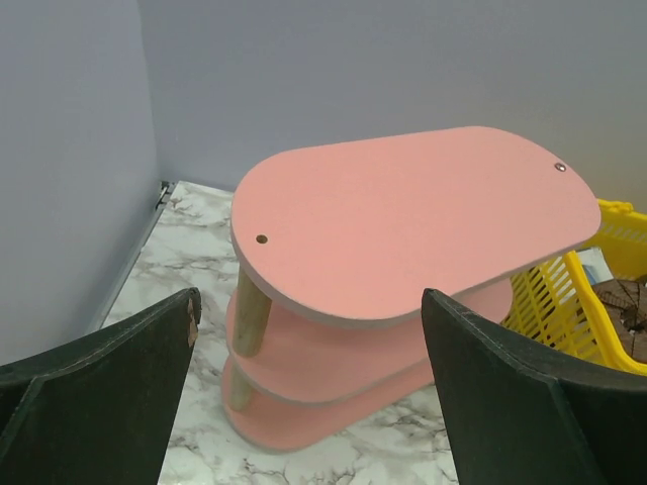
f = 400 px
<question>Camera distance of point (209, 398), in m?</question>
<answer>Roughly 0.550 m.</answer>
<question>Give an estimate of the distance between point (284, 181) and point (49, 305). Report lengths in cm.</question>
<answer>Around 38.6 cm.</answer>
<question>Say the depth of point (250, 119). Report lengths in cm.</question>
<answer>It's about 69.7 cm away.</answer>
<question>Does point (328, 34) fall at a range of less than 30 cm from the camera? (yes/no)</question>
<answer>No.</answer>
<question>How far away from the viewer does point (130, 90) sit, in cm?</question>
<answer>Close to 59.8 cm.</answer>
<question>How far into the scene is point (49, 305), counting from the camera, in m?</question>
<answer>0.498 m, roughly.</answer>
